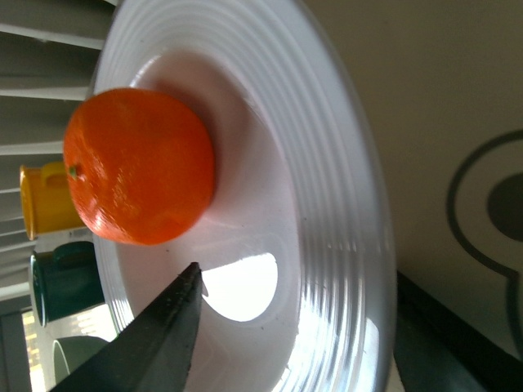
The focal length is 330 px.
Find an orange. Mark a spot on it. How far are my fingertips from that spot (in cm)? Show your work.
Where the fingertips would meet: at (287, 272), depth ≈ 10.0 cm
Orange: at (139, 155), depth ≈ 12.5 cm
Forward = object depth - fingertip depth = 12.5 - 10.0 = 2.5 cm
Right of the fingertips ≈ -5.5 cm
Down from the fingertips ≈ -4.0 cm
Distance = √(forward² + right² + down²) = √(2.5² + (-5.5)² + (-4.0)²) = 7.2 cm
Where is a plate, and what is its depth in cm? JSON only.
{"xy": [291, 241], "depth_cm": 12.4}
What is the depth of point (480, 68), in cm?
7.9
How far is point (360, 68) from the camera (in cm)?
10.3
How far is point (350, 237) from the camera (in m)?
0.074
